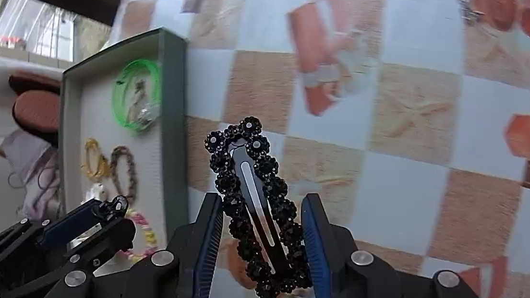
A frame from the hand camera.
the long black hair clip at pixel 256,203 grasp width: 2.5 centimeters
